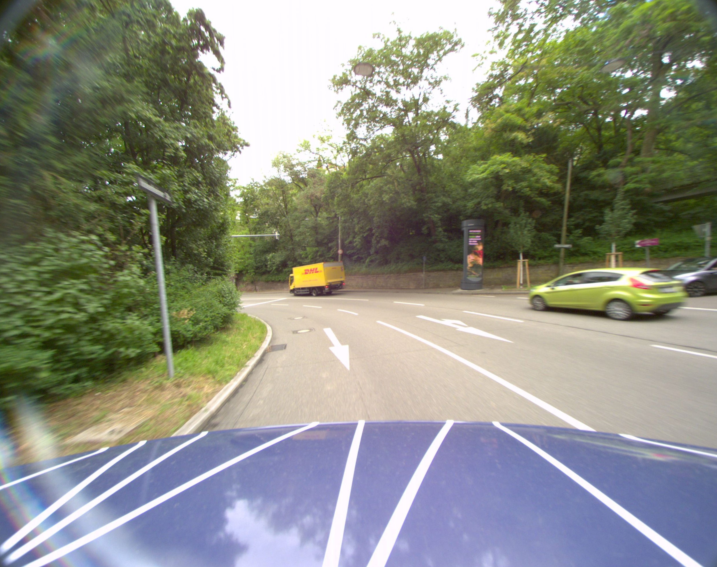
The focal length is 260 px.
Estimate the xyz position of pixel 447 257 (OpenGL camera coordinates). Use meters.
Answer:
(8.08, 2.37, -23.62)

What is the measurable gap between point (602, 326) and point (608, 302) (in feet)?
2.39

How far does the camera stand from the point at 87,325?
3.31 meters

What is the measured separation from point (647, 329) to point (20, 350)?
11491mm

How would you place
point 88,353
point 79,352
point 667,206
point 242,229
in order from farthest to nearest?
1. point 242,229
2. point 667,206
3. point 88,353
4. point 79,352

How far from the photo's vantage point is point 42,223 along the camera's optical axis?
142 inches

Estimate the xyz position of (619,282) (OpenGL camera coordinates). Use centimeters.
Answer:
(734, 2, -725)

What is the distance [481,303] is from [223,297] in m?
11.9

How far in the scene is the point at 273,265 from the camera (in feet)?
141

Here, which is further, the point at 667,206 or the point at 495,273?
the point at 667,206

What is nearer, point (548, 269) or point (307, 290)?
point (548, 269)

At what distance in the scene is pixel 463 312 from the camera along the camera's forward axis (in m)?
11.3

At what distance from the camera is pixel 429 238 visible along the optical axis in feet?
84.5

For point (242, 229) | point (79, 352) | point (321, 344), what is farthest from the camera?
point (242, 229)

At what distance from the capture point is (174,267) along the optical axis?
7.40 m

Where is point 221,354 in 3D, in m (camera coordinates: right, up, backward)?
(-3.23, -1.67, -6.20)

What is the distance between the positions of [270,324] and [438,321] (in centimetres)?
810

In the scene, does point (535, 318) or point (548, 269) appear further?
point (548, 269)

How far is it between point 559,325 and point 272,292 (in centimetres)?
3516

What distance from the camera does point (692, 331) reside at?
6.00 metres

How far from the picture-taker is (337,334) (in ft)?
29.4

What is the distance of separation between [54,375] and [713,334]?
11922 mm

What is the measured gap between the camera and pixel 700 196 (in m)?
19.8
